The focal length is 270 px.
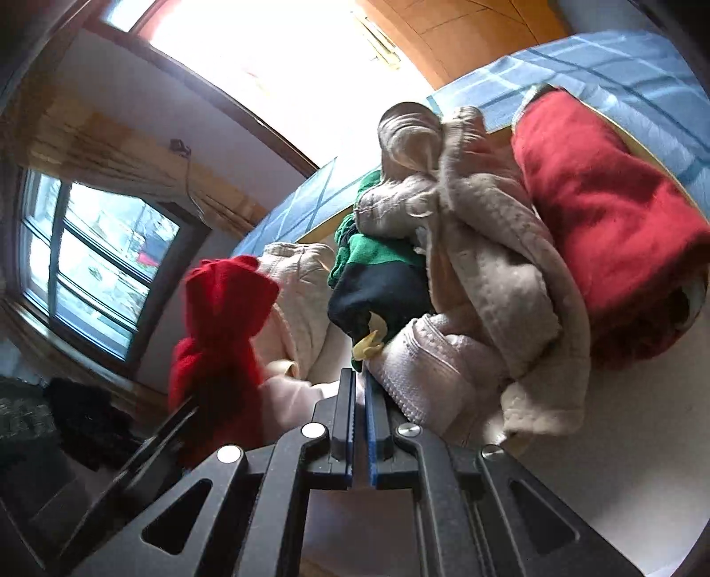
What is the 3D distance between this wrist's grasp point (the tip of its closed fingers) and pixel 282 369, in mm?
55

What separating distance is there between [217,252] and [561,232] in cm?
145.1

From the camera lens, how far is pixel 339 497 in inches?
4.83

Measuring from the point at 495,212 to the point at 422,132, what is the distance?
0.169 feet

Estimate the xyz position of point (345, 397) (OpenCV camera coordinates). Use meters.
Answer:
(-0.004, 0.033, 0.096)

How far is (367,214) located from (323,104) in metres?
1.744

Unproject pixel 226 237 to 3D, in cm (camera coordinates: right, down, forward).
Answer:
(-64.7, -33.6, 120.6)

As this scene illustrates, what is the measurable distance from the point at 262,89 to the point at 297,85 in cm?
22.8

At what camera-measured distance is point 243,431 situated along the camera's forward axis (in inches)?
4.38

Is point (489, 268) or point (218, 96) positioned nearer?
point (489, 268)

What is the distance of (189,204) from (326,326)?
46.77 inches

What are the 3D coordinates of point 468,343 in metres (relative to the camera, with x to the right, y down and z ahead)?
(0.036, 0.012, 0.083)

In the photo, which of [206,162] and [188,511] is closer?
[188,511]

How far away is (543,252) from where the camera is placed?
2.51 inches

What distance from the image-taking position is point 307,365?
18.6cm

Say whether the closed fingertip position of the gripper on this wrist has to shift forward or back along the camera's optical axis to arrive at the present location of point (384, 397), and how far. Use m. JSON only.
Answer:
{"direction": "back", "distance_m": 0.035}

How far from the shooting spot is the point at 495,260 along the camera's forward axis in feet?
0.241

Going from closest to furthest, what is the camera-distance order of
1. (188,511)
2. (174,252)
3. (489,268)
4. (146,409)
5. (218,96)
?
1. (188,511)
2. (489,268)
3. (218,96)
4. (174,252)
5. (146,409)

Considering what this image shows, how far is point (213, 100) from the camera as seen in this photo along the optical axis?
0.773m

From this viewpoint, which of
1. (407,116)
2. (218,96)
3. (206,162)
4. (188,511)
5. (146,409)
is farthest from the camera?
(146,409)

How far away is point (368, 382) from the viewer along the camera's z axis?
101 mm

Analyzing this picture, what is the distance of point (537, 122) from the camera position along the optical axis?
0.294 ft

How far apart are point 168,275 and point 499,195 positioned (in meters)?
1.678

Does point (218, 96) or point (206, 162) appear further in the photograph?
point (206, 162)

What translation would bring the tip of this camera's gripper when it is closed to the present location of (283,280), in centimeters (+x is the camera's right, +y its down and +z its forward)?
(-5.5, -5.5, 6.4)

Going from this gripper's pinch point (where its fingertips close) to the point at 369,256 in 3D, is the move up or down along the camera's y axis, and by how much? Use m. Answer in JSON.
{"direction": "up", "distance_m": 0.061}

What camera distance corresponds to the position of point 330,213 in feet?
1.046
